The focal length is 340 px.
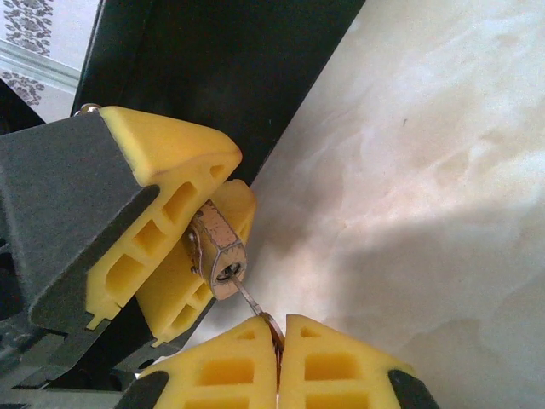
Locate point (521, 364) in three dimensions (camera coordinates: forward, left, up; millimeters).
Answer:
(65, -49, -31)

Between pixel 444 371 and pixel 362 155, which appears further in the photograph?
pixel 362 155

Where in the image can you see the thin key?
(255, 305)

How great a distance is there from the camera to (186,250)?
11.5 cm

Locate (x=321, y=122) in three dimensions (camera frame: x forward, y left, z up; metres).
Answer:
(0.138, -0.020, 0.035)

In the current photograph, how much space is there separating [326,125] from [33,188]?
101 millimetres

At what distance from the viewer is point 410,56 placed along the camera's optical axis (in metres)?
0.106

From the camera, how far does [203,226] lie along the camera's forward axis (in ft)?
0.328

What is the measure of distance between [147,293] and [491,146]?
4.43 inches

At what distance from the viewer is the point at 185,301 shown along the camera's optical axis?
115mm

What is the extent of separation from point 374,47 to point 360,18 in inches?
0.79

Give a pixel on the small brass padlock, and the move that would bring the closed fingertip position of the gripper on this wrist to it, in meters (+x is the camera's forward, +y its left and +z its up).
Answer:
(215, 243), offset (0.004, 0.017, 0.025)

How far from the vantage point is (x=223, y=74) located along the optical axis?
0.444 ft

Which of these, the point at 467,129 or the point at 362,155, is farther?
the point at 362,155

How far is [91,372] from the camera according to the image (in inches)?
4.05

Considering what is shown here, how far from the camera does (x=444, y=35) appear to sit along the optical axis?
0.097 meters

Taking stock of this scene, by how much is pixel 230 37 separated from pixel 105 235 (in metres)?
0.090

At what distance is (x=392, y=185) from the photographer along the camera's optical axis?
101 mm

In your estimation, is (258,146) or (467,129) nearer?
(467,129)
